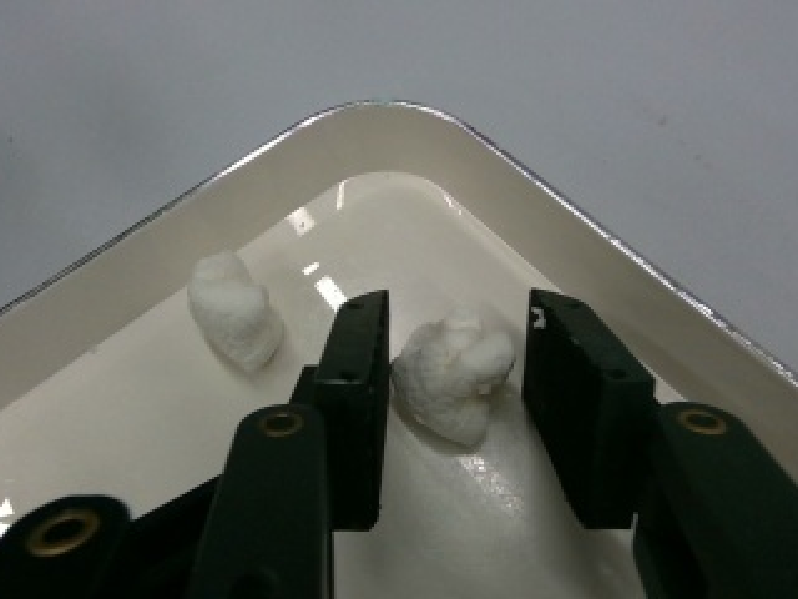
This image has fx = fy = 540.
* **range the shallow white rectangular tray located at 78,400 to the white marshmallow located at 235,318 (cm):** 5
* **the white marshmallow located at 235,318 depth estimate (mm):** 104
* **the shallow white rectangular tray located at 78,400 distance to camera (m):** 0.12
